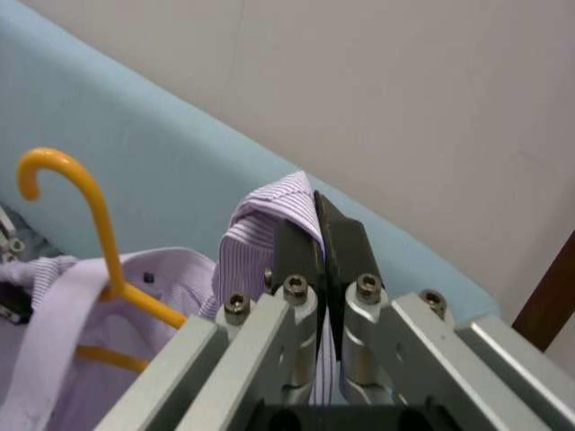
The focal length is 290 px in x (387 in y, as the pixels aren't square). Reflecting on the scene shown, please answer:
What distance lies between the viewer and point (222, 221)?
602 millimetres

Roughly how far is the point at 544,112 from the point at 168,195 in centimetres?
71.6

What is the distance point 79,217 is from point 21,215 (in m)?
0.207

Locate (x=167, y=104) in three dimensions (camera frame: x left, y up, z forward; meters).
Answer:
(0.246, 0.178, 0.607)

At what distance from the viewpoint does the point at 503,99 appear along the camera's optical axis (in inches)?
20.01

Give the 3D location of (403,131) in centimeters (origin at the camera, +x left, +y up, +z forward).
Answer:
(-23.3, 12.7, 57.0)

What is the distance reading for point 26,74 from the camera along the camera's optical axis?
2.222ft

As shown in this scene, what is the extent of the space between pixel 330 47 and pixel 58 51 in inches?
23.79

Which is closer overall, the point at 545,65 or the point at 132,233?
the point at 545,65

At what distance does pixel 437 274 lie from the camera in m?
0.529

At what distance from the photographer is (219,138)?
1.943 feet

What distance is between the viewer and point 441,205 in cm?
57.8

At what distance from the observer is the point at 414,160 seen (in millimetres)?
576

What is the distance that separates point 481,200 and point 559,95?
0.554ft

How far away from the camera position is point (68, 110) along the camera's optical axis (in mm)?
648

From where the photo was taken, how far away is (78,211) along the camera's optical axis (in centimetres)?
70.3

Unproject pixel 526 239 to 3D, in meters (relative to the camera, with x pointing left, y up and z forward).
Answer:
(-0.454, -0.030, 0.542)

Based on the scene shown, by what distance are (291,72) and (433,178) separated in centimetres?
32.7

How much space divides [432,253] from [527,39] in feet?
1.013
